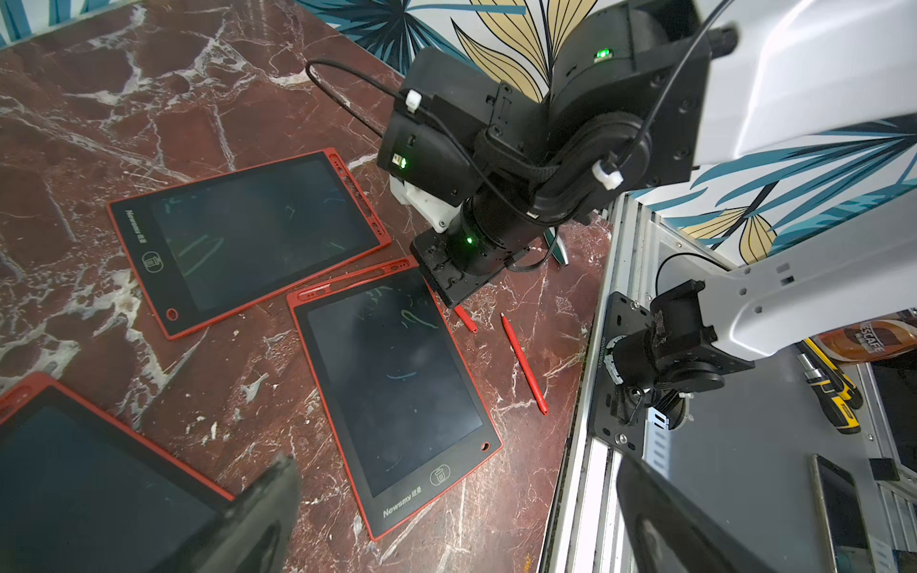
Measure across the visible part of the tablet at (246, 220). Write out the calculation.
Real size ≈ 14.2 cm
Edge pixels: (226, 174), (279, 292)
Size in pixels = √((279 − 226)² + (292 − 174)²) = 129 px
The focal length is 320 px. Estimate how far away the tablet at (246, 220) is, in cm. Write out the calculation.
Depth = focal length × real size / size in pixels = 320 × 14.2 / 129 = 35.2 cm
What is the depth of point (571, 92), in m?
0.152
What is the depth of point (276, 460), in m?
0.269
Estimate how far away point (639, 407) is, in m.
0.392
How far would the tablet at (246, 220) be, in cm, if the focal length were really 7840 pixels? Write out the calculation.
Depth = focal length × real size / size in pixels = 7840 × 14.2 / 129 = 863.0 cm
